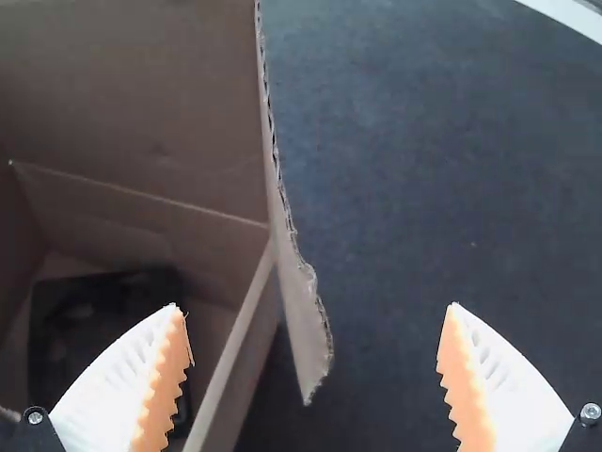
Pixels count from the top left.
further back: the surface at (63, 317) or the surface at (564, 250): surface at (564, 250)
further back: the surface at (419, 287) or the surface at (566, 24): surface at (566, 24)
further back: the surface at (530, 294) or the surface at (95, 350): surface at (530, 294)
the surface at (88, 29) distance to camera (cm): 17.5
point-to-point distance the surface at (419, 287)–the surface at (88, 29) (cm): 25.1
